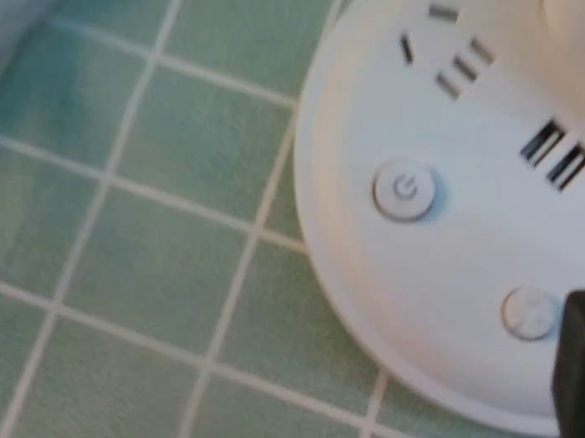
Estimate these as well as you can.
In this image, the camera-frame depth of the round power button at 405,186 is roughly 19 centimeters.
